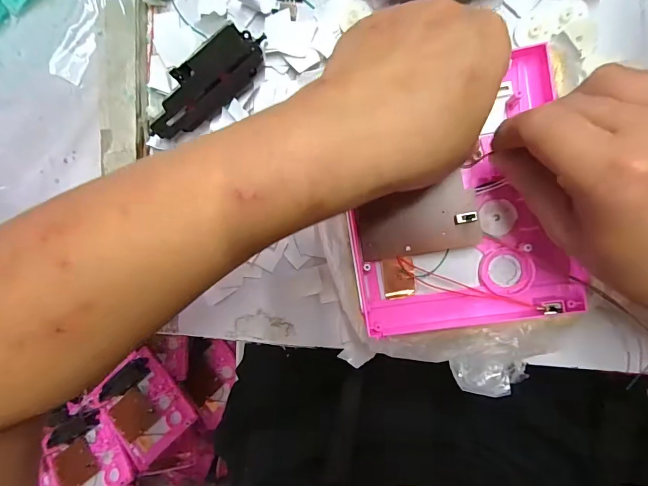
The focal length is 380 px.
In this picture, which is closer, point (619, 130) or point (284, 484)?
point (619, 130)

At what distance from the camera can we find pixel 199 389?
75.1 cm

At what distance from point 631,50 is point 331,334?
285 mm

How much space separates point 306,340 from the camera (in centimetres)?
30.4

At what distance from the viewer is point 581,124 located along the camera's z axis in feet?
0.512

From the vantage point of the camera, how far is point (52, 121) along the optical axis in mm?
302

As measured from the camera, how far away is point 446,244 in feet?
0.792

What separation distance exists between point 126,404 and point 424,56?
757 mm

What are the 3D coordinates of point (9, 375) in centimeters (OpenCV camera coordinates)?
(-11.7, 4.9, 14.2)

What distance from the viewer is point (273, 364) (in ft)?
1.349

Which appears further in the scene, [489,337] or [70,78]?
[70,78]

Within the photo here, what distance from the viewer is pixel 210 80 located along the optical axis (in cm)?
27.2

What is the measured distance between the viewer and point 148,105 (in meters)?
0.300

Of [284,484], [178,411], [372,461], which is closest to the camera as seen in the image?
[372,461]

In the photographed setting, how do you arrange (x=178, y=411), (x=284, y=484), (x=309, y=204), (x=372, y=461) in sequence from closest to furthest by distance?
(x=309, y=204) < (x=372, y=461) < (x=284, y=484) < (x=178, y=411)

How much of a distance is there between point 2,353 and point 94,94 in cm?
23.3

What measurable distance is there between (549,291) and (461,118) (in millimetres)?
147

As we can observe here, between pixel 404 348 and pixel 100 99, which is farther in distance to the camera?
pixel 100 99

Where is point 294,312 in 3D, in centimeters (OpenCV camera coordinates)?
(-2.3, 5.5, 30.3)

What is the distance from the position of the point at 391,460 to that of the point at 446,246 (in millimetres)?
165

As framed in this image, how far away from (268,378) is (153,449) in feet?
1.319

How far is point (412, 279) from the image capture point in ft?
0.826

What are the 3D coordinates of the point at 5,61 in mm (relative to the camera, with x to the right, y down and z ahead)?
(-256, -146, 307)
